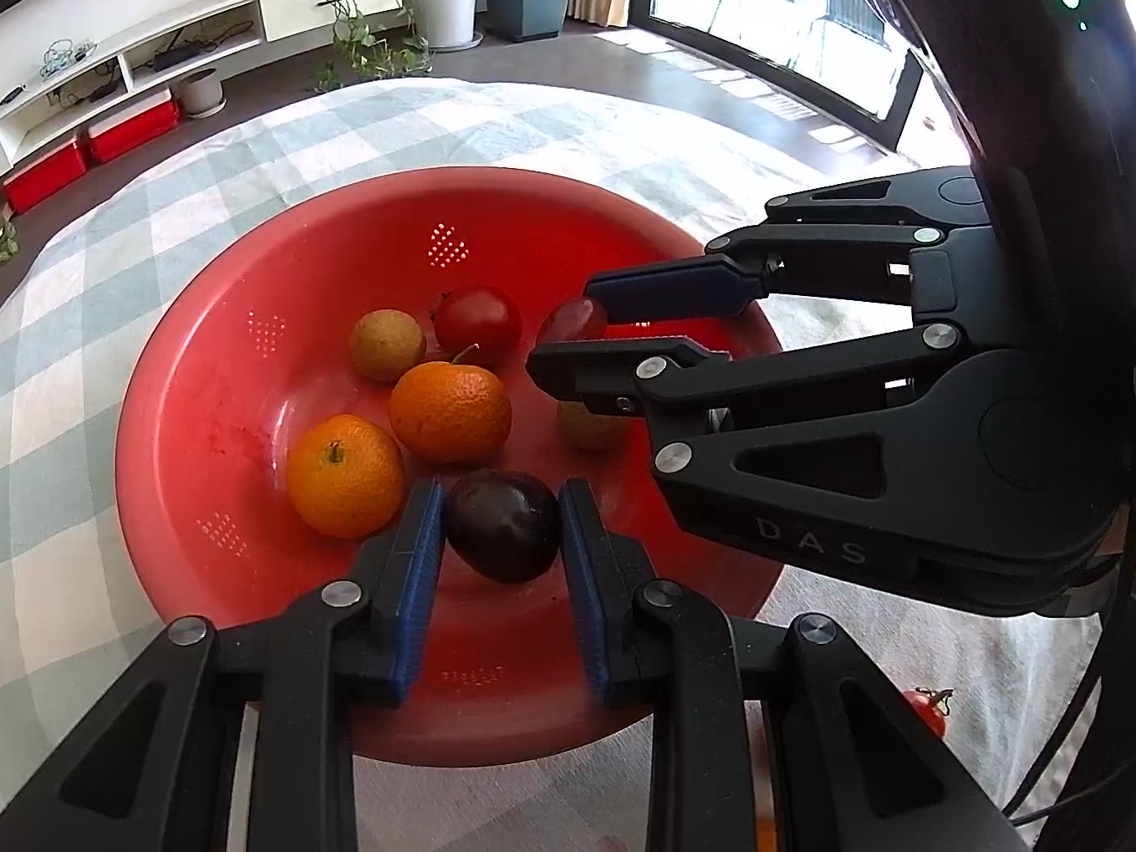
**Question:** Set the gripper width for the red tomato at pixel 481,317: how wide is it? A rough figure will do. Spell it out.
**Answer:** Three centimetres

**Question:** How far away does the red colander bowl sit from the point where this was shot? A rough figure will do. Spell it out.
**Answer:** Seventeen centimetres

**Question:** Using depth, how far is the red colander bowl at pixel 244,362 from the red tomato at pixel 481,317? A rough figure will do. Spell it out.
**Answer:** Nine centimetres

